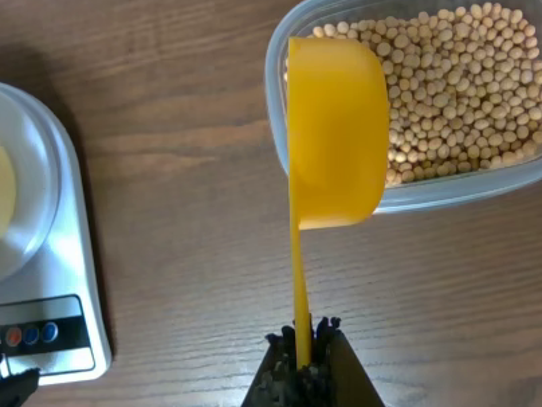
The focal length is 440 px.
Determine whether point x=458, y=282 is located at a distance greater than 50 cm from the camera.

no

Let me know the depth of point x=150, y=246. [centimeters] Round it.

32 cm

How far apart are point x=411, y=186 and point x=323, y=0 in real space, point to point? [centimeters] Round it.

11 cm

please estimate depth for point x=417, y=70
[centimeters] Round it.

24 cm

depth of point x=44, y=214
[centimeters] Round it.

30 cm

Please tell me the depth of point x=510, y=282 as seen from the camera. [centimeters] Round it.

27 cm

